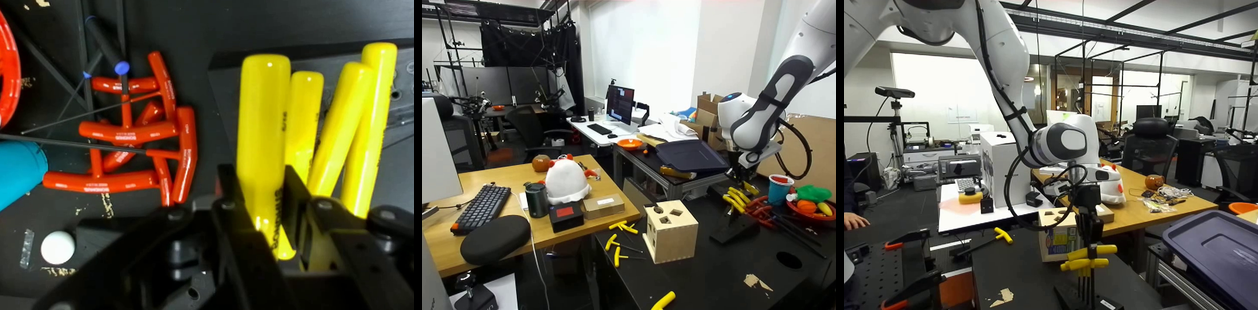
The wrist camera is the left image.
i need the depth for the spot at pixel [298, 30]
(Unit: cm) approx. 32.0 cm
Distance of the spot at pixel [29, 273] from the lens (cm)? approx. 52.2 cm
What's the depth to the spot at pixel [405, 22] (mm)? approx. 296 mm
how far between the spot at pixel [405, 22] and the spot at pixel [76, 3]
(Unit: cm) approx. 29.4 cm
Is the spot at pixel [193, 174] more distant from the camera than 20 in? no
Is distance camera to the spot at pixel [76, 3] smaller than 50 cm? yes
